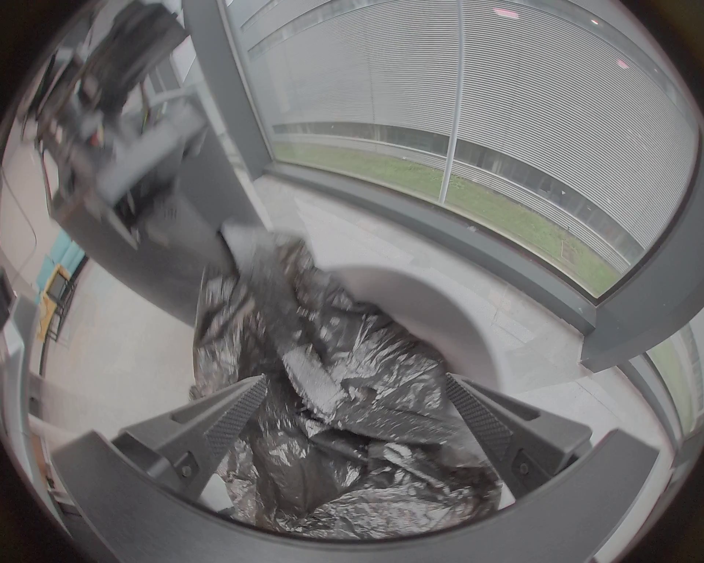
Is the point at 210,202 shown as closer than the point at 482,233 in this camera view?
Yes

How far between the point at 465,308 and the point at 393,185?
1.371ft

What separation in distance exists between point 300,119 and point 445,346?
870mm

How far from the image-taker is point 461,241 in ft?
1.389

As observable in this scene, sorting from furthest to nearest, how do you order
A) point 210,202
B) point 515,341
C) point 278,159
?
1. point 278,159
2. point 515,341
3. point 210,202

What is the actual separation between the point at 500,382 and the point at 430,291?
0.239 metres

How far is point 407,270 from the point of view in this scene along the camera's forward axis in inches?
17.63

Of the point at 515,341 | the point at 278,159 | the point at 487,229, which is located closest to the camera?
the point at 515,341

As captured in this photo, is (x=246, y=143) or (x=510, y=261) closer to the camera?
(x=510, y=261)

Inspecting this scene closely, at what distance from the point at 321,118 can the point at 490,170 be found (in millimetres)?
552

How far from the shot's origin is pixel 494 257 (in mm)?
382

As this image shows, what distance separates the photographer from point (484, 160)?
0.322 metres

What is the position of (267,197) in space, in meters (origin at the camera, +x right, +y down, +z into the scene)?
(-0.368, -0.373, 0.754)

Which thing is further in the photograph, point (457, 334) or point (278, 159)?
point (278, 159)

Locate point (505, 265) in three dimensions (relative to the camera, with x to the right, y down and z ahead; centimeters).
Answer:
(35.8, -4.0, 37.0)

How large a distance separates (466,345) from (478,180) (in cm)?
37.2

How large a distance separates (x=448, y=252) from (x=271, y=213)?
62.4 cm

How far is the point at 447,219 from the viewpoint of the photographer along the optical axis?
1.524ft

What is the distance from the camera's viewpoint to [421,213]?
48.9 centimetres

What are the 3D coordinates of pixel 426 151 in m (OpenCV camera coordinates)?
(0.189, -0.329, 0.403)

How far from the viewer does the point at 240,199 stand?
30.6 cm

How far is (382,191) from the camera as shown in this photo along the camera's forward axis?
1.852 feet

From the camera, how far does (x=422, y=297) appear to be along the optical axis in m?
0.405
